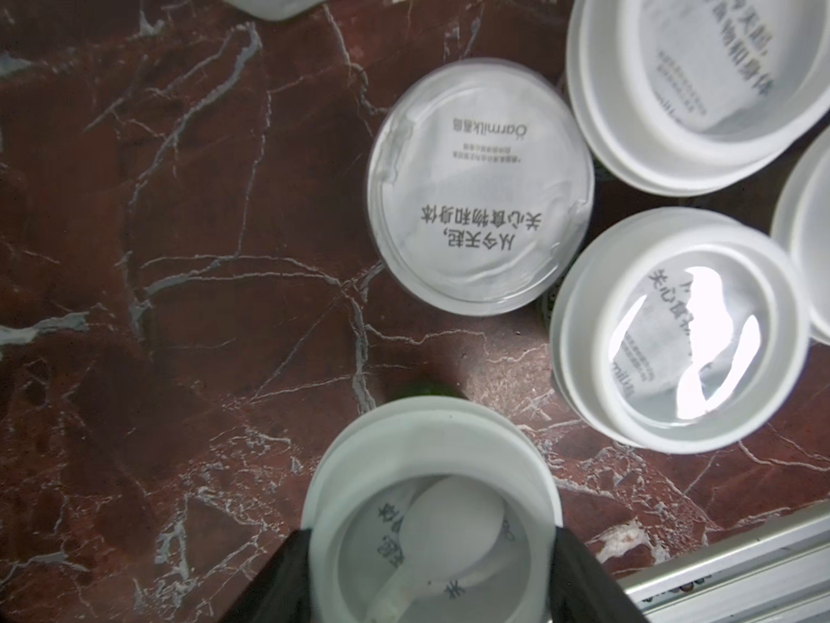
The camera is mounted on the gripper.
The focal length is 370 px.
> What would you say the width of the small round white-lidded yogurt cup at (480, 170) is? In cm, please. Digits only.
7.0
